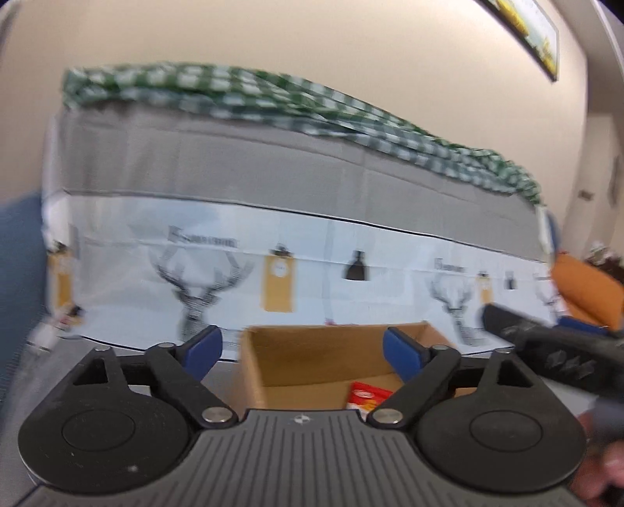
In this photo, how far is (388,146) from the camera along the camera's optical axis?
0.602 meters

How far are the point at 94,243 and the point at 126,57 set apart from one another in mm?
464

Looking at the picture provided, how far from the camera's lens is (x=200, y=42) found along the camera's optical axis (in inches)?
20.73

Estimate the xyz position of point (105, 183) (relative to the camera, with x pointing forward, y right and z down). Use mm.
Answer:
(423, -357, -137)

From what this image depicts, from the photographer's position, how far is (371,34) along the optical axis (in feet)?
2.066

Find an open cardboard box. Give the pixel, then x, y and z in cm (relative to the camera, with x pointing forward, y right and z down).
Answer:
[308, 361], at (34.9, 0.6, 12.7)

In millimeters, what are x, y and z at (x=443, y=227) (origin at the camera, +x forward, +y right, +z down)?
(694, 361, -83)

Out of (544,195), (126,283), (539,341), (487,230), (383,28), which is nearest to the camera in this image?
(539,341)

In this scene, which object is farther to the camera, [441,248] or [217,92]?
[441,248]

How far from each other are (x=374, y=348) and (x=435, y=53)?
0.911 metres

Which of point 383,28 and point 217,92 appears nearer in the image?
point 217,92

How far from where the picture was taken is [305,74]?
0.636m

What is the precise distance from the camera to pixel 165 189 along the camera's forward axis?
1.543 feet

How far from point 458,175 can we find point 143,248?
2.580 ft

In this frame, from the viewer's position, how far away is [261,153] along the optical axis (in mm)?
521

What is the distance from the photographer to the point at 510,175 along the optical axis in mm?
818

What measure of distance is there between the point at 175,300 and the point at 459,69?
1.083 metres

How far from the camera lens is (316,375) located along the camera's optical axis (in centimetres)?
36.6
